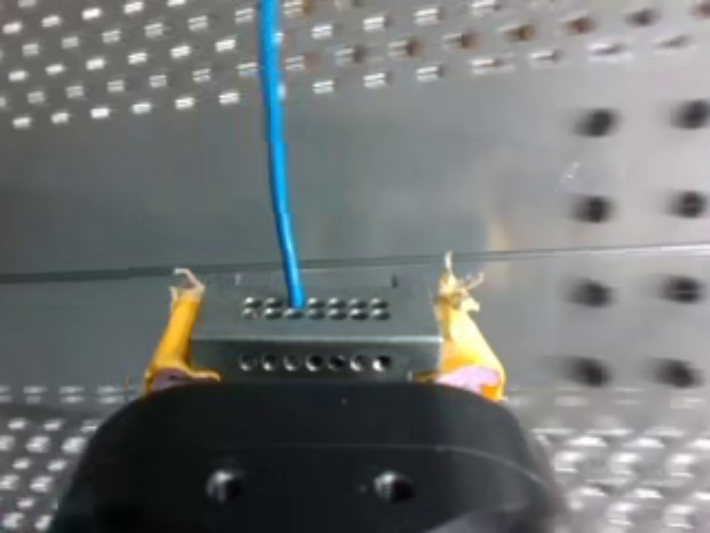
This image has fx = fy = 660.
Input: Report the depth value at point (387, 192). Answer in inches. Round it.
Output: 10 inches
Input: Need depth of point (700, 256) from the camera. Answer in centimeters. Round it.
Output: 24 centimeters
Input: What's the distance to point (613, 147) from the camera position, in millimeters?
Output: 243 millimeters
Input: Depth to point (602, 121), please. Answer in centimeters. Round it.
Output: 24 centimeters
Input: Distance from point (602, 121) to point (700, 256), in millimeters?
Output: 58 millimeters
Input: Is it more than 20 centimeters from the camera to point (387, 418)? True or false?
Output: False
